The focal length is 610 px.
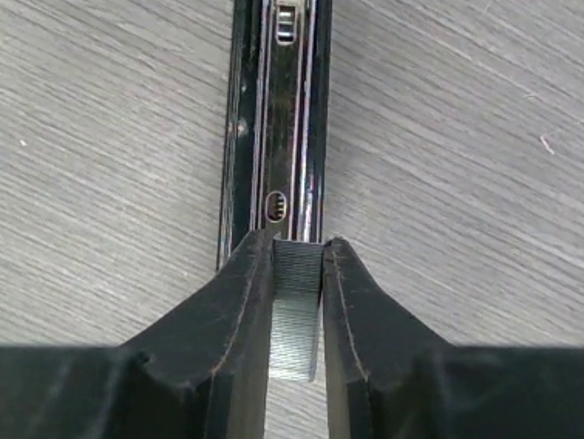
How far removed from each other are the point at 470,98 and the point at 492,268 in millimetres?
63

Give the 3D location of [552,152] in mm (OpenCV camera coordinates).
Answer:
(96, -25, 219)

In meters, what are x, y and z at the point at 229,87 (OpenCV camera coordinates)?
(-0.021, -0.044, 0.197)

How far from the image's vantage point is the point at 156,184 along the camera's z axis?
0.686 ft

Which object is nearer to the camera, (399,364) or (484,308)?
(399,364)

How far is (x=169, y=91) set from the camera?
20.4 centimetres

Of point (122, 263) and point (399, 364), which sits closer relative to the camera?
point (399, 364)

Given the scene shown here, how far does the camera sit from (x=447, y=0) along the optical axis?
0.676ft

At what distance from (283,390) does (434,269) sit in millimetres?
71

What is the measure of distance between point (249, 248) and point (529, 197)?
0.132 metres

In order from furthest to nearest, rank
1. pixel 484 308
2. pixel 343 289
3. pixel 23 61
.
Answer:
pixel 484 308, pixel 23 61, pixel 343 289

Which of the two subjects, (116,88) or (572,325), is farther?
(572,325)

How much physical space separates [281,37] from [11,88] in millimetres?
93

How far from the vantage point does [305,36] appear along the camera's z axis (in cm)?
17.9

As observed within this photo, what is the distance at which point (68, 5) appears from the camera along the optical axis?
19.6 cm

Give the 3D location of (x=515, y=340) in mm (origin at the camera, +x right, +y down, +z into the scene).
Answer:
(85, 46, 230)

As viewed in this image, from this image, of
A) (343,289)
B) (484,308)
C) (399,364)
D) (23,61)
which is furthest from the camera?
(484,308)

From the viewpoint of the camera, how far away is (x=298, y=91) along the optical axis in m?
0.181

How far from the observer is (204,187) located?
21.1 cm

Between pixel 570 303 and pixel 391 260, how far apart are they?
0.073m

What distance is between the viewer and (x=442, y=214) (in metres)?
0.219

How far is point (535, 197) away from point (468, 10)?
0.238 feet

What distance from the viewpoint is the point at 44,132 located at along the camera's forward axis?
203 millimetres
